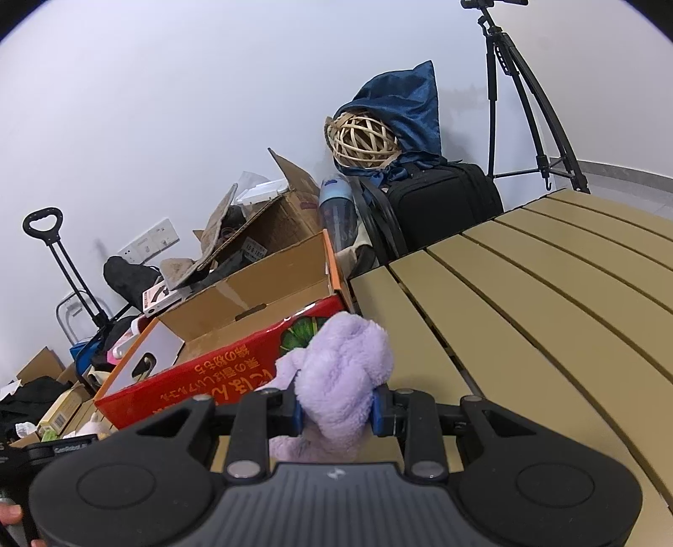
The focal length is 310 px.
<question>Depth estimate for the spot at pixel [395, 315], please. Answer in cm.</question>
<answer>Around 32.0 centimetres.</answer>
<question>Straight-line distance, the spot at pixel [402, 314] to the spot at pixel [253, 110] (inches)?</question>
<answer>Roughly 34.2 inches.</answer>
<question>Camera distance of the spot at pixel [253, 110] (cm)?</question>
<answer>Roughly 82.3 centimetres from the viewpoint.</answer>
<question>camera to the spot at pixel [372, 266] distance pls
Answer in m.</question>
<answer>Around 0.477 metres.</answer>
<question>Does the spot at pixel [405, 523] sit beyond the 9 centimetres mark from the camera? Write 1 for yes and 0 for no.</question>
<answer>0</answer>
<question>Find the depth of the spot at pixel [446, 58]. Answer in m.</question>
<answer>The depth is 0.785 metres.</answer>
